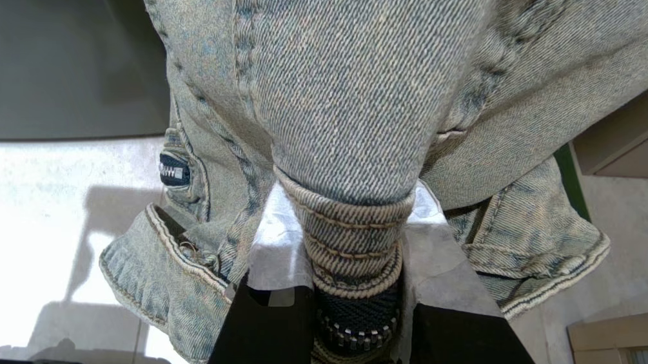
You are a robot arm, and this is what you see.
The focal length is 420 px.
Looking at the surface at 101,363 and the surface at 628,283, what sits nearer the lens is the surface at 101,363.
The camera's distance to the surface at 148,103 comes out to 0.676 metres.
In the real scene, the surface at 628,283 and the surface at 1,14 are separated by 1.036 metres, point to point.
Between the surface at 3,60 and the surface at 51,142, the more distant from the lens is the surface at 51,142.
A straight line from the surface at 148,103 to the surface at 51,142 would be 0.234 metres long.
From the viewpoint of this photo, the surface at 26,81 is 0.595 metres away.
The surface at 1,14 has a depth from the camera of 0.487 metres.
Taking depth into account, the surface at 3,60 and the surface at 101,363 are 0.458 metres apart.
